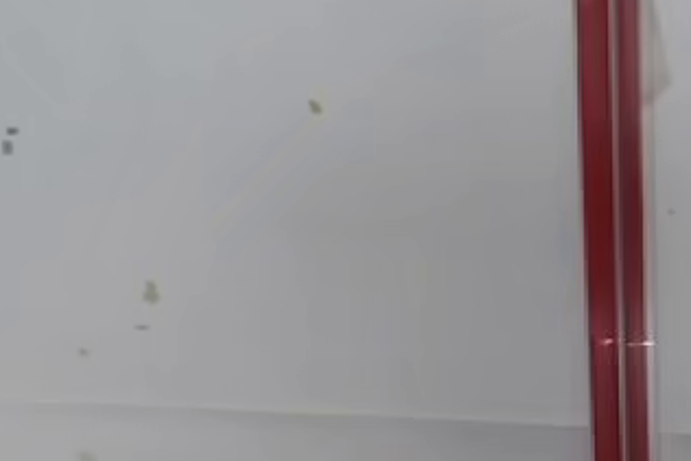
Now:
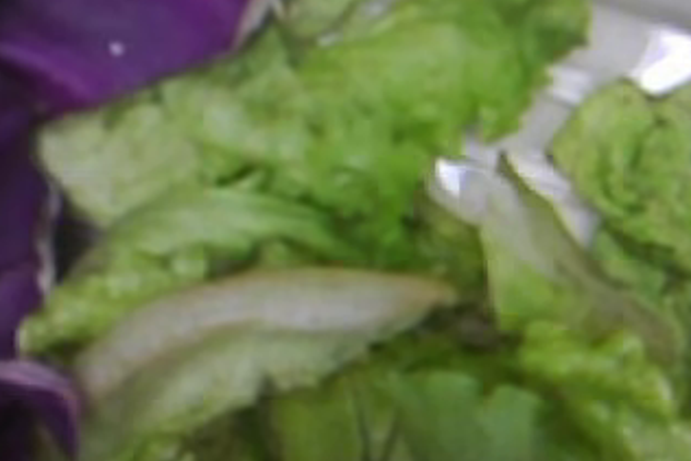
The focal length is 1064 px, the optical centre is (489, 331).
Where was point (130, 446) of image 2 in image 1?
out of view
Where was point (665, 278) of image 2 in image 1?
out of view
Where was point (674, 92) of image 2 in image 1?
out of view
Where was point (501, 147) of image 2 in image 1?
out of view
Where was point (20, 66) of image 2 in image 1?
out of view
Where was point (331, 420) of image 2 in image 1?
out of view
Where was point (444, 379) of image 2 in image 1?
out of view
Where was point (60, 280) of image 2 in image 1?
out of view
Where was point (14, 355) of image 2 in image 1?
out of view
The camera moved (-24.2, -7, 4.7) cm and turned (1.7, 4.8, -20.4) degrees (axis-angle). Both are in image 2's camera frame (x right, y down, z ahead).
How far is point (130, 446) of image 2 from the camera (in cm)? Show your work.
Same point in image 1: out of view, so can't triangulate
Depth by eye ≈ 11.5 cm
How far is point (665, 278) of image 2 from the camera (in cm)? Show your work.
Same point in image 1: out of view, so can't triangulate
Depth by eye ≈ 12.3 cm
